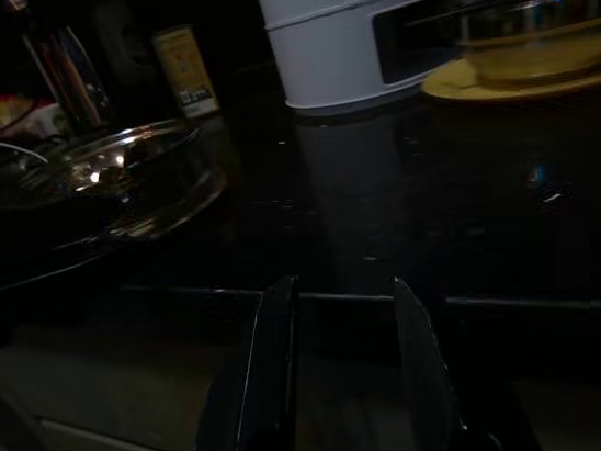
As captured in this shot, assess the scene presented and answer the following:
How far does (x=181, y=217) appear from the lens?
0.33 m

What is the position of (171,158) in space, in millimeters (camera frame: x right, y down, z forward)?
(-95, -50, 326)

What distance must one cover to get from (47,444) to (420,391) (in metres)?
0.72

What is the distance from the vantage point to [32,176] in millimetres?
385

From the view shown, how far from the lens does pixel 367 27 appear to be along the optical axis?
0.48 meters

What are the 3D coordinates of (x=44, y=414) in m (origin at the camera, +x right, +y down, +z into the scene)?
(-0.322, 0.237, 0.556)

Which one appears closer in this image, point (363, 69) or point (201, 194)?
point (201, 194)

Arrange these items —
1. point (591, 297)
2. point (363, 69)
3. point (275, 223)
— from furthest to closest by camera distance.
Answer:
point (363, 69), point (275, 223), point (591, 297)

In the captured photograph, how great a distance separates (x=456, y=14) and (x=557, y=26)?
0.10m

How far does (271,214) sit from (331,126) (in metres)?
0.20

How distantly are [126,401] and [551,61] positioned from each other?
1.663 feet

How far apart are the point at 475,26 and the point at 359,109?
15.5 centimetres

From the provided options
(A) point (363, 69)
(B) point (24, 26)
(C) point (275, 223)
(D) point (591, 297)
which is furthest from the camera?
(B) point (24, 26)

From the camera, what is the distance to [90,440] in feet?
1.77

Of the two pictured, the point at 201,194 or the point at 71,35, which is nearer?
the point at 201,194

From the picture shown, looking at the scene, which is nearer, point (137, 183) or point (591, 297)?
point (591, 297)

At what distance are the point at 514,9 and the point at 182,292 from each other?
356 mm

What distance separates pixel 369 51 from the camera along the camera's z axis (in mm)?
492

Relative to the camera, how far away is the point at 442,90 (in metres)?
0.45

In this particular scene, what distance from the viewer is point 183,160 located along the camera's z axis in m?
0.34

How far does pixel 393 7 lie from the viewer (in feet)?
1.56

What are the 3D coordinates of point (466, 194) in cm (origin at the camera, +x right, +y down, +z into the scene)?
(9.9, -1.9, 26.0)

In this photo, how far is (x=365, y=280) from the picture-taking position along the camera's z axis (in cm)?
21.3
